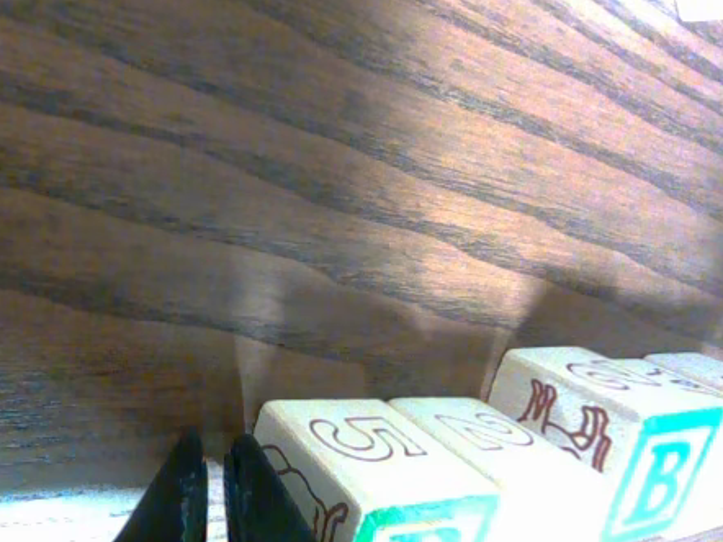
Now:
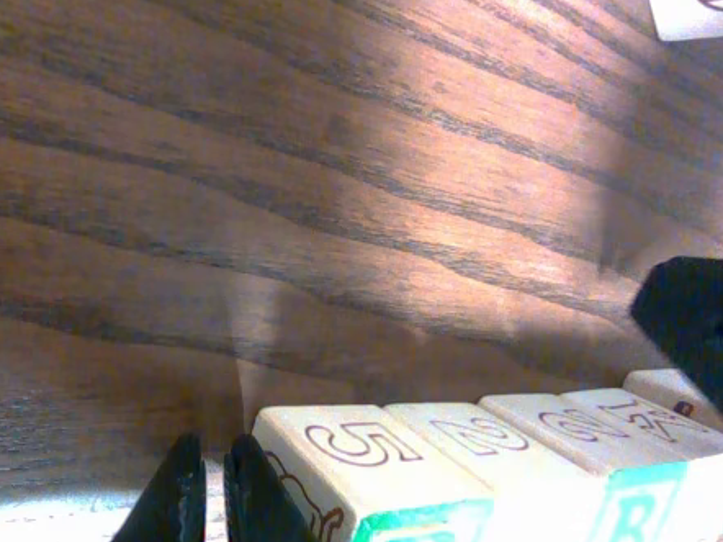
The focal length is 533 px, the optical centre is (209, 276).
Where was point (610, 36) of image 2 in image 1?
[631, 15]
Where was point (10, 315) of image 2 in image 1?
[21, 289]
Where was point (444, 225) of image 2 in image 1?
[458, 206]
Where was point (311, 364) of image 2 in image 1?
[323, 345]
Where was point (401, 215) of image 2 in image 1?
[416, 195]
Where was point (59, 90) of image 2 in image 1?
[73, 59]
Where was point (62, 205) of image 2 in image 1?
[75, 177]
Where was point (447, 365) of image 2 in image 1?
[458, 350]
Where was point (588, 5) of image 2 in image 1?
out of view
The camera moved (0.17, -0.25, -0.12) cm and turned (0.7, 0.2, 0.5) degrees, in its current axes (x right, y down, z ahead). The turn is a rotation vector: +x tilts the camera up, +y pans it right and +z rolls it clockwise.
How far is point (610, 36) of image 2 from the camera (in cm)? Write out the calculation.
Match in image 1: (631, 15)
Lens distortion: small
Corrected for the turn = (631, 15) rotated by (-0.7, -0.2, -0.5) degrees = (623, 20)
Disparity in y = 20 - 36 = -16 px
Pixels from centre = 20 - 276 = -256 px
Depth = (focal length * move down - pixels from centre * move ahead) / disparity = (533 * (-0.25) - (-256) * (-0.12)) / (-16) = (-133.25 - 30.72) / (-16) = -163.97 / (-16) = 10.2 cm
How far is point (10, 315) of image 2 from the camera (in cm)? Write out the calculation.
Match in image 1: (21, 289)
Lens distortion: small
Corrected for the turn = (21, 289) rotated by (-0.7, -0.2, -0.5) degrees = (19, 297)
Disparity in y = 297 - 315 = -18 px
Pixels from centre = 297 - 276 = 21 px
Depth = (focal length * move down - pixels from centre * move ahead) / disparity = (533 * (-0.25) - 21 * (-0.12)) / (-18) = (-133.25 - (-2.52)) / (-18) = -130.73 / (-18) = 7.3 cm
